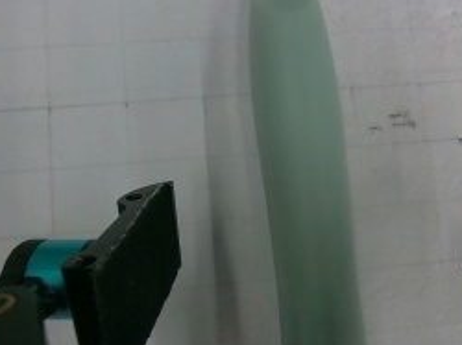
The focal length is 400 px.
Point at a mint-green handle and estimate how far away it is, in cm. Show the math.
Pixel: (292, 72)
Edges: (265, 179), (346, 169)
Size in the image = √((346 - 265)² + (179 - 169)²) = 82 px
True size ≈ 2.2 cm
Distance = focal length × true size / size in the image = 400 × 2.2 / 82 = 10.7 cm
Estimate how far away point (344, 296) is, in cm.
10.1
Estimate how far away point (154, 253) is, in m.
0.085
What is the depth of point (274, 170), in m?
0.108
